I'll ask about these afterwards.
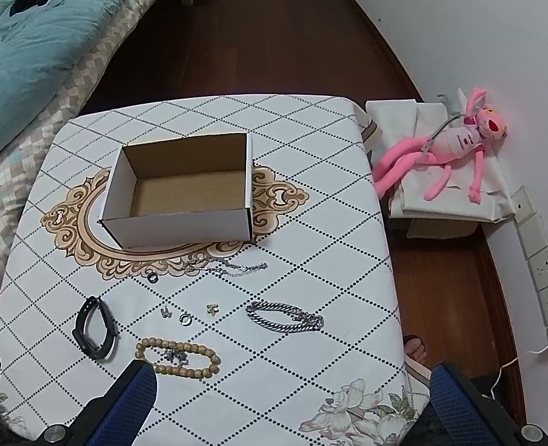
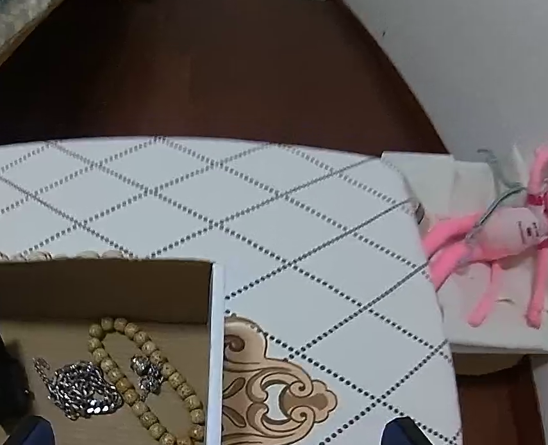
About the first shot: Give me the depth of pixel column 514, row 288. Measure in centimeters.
68.1

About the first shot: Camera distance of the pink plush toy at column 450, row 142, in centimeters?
77.1

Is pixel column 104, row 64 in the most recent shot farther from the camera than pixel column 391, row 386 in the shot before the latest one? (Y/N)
Y

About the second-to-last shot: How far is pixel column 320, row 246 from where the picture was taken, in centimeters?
40.1

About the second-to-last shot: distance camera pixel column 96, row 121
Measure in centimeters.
53.6

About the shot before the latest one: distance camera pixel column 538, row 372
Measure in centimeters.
55.1

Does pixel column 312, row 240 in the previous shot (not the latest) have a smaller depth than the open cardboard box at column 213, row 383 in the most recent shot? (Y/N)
N

